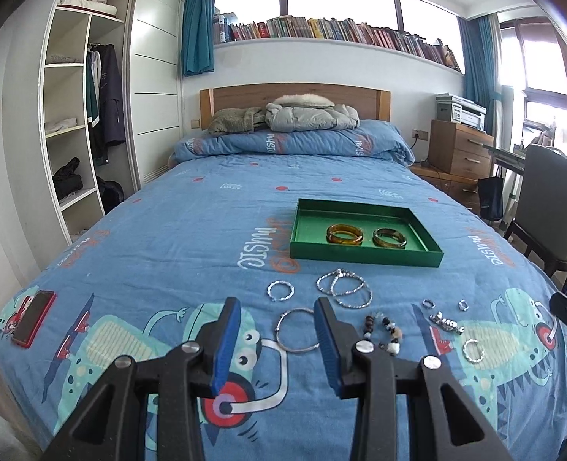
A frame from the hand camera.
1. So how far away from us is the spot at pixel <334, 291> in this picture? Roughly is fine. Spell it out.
Three hundred forty-one millimetres
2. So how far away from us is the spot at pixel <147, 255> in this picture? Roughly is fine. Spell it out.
Four hundred thirty-two millimetres
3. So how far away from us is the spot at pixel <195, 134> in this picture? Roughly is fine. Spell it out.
One thousand four hundred fifty millimetres
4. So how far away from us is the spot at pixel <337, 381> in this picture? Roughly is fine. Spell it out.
Sixty-five millimetres
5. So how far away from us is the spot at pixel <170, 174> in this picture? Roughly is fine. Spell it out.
One thousand eighty-two millimetres
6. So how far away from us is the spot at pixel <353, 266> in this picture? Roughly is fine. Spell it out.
Three hundred ninety-five millimetres
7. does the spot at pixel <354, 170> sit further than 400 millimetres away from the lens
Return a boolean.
True
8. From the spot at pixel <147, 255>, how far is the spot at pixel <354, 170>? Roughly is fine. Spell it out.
Nine hundred fifty-nine millimetres
